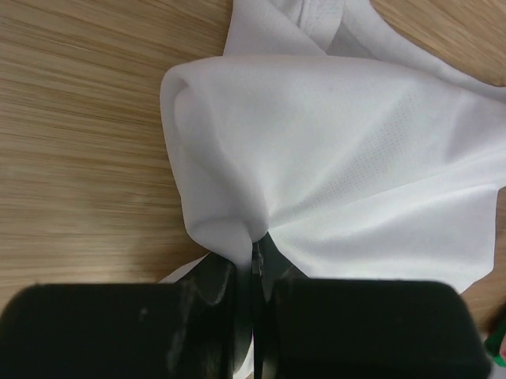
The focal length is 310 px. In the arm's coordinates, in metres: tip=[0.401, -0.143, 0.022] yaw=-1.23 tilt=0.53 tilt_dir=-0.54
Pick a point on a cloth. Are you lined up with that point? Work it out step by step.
Cloth: pixel (329, 137)
Where the gripper would land: (239, 218)
Error right in the image ≈ 0.035 m
Error up in the image ≈ 0.045 m
Image right, in the arm's axes = (cos(yaw), sin(yaw)) = (cos(-1.23), sin(-1.23)) = (0.334, -0.942)
Image up, in the arm's axes = (-sin(yaw), cos(yaw)) = (0.942, 0.334)
Move = error right · image right + error up · image up = 0.035 · (0.334, -0.942) + 0.045 · (0.942, 0.334) = (0.054, -0.018) m
New position = tip + move = (0.401, -0.143) + (0.054, -0.018) = (0.455, -0.161) m
Distance to move = √(0.054² + (-0.018)²) = 0.057 m
Lined up (within 0.02 m)? 0.057 ≥ 0.02, so no
